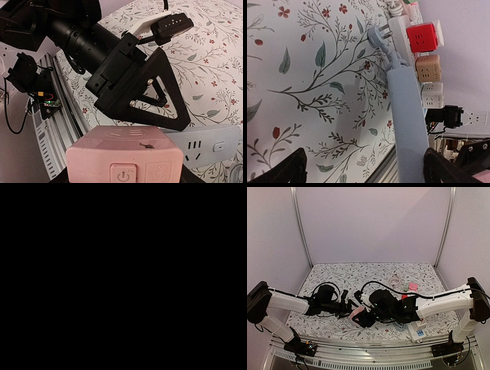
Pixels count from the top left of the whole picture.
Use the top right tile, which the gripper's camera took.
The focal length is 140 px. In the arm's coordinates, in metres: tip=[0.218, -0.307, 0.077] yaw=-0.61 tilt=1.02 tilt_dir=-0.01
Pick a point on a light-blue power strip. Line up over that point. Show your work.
Light-blue power strip: at (408, 112)
Spot straight below the gripper: (308, 136)
Gap right in the image ≈ 0.037 m
Gap up in the image ≈ 0.031 m
Image right, in the arm's axes = (cos(yaw), sin(yaw)) = (cos(-0.61), sin(-0.61)) = (0.820, -0.573)
Image up, in the arm's axes = (-sin(yaw), cos(yaw)) = (0.573, 0.820)
Move = gap right × image right + gap up × image up = 0.037 × (0.820, -0.573) + 0.031 × (0.573, 0.820) = (0.048, 0.004) m
Goal = tip + move = (0.218, -0.307) + (0.048, 0.004) = (0.266, -0.303) m
Distance to move = √(0.048² + 0.004²) = 0.048 m
Lined up already (within 0.02 m)? 0.048 ≥ 0.02, so no
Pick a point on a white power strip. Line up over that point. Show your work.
White power strip: at (401, 37)
Spot straight below the gripper: (308, 136)
Gap right in the image ≈ 0.195 m
Gap up in the image ≈ 0.169 m
Image right, in the arm's axes = (cos(yaw), sin(yaw)) = (cos(-0.61), sin(-0.61)) = (0.820, -0.573)
Image up, in the arm's axes = (-sin(yaw), cos(yaw)) = (0.573, 0.820)
Move = gap right × image right + gap up × image up = 0.195 × (0.820, -0.573) + 0.169 × (0.573, 0.820) = (0.257, 0.027) m
Goal = tip + move = (0.218, -0.307) + (0.257, 0.027) = (0.475, -0.280) m
Distance to move = √(0.257² + 0.027²) = 0.258 m
Lined up already (within 0.02 m)? 0.258 ≥ 0.02, so no
